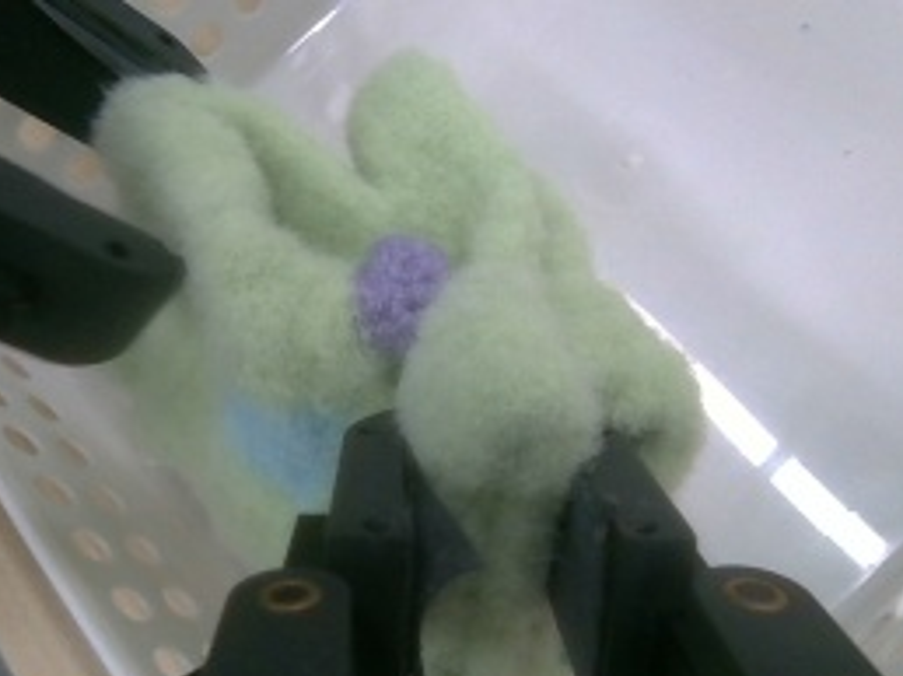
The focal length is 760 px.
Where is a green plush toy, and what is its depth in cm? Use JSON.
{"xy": [393, 288], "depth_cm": 9.6}
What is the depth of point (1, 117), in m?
0.179
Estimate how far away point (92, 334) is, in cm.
9.6
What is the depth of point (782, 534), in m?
0.150
